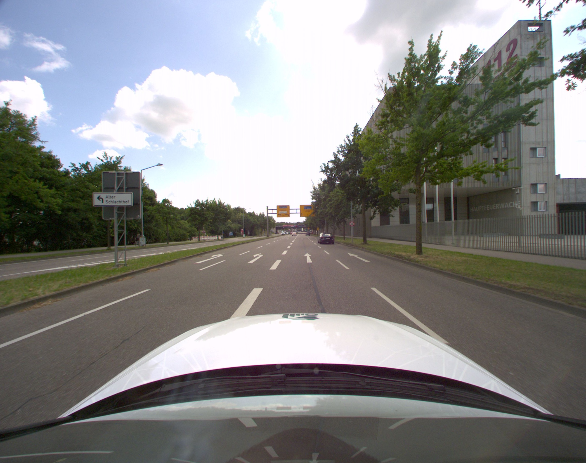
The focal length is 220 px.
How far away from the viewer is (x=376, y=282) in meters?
6.41

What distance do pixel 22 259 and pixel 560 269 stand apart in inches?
1118

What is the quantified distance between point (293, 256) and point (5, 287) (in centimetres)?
1055

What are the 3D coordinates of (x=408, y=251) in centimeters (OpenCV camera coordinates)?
(728, 141, 1438)

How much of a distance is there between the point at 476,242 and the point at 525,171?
82.7 ft

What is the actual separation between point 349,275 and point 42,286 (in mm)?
8339

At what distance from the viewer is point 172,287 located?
6079mm

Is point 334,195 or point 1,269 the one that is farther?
point 334,195

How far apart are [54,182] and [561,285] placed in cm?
3488

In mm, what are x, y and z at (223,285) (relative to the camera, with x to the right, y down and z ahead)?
(-2089, 1544, 6250)

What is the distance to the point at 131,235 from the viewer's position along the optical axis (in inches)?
1525

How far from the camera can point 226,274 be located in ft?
26.3

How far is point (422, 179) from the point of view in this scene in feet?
47.3

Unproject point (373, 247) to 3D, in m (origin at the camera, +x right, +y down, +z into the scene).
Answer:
(6.08, 1.39, 17.41)

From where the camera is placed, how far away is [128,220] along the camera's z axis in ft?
107

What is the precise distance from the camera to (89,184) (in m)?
18.5

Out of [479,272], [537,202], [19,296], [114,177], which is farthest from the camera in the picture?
[537,202]

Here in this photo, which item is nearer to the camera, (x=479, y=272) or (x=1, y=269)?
(x=479, y=272)

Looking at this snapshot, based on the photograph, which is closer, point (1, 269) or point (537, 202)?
point (1, 269)

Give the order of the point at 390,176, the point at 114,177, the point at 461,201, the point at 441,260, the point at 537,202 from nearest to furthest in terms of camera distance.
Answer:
the point at 441,260, the point at 390,176, the point at 114,177, the point at 537,202, the point at 461,201

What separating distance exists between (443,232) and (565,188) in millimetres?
26885

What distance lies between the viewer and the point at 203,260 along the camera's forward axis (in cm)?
1165

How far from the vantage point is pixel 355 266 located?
9.28 m
